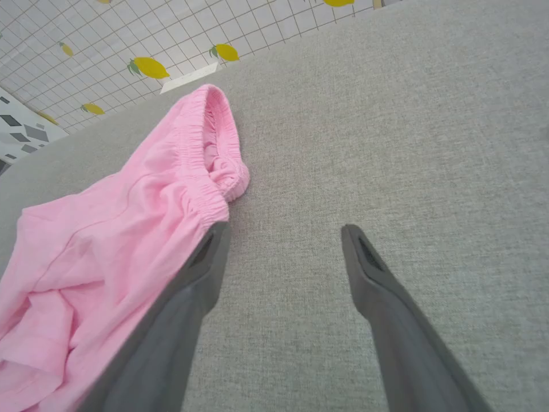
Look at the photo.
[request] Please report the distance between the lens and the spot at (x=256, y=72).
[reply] It's about 0.311 m away.
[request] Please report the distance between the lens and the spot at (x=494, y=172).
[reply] It's about 0.152 m away.
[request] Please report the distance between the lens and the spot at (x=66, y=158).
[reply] It's about 0.407 m away.
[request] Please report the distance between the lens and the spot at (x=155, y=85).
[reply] It's about 0.936 m away.
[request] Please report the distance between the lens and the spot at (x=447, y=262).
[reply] It's about 0.141 m away.
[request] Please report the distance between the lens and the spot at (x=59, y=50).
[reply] It's about 0.842 m away.
